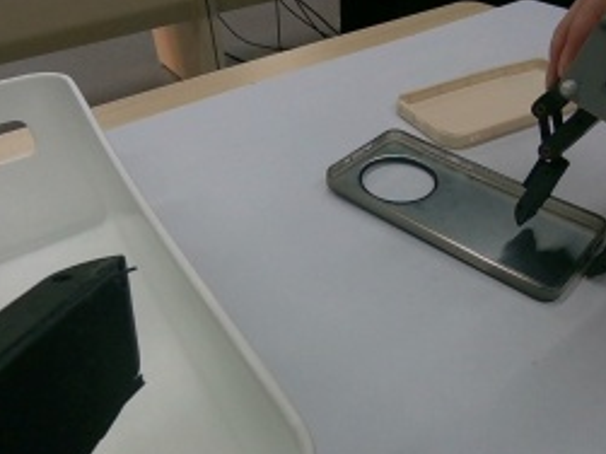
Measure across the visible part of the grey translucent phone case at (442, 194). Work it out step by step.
Real span ≈ 17.6 cm
Edge pixels: (356, 151), (585, 266)
Span in pixels = √((585 - 356)² + (266 - 151)²) = 256 px
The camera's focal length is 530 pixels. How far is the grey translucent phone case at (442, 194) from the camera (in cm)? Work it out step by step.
Depth = focal length × real span / span in pixels = 530 × 17.6 / 256 = 36.4 cm
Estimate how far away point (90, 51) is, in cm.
231.3
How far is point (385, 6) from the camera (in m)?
1.561
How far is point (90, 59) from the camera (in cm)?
225.6
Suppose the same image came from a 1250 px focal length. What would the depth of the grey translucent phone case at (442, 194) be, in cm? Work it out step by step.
Depth = focal length × real span / span in pixels = 1250 × 17.6 / 256 = 85.9 cm
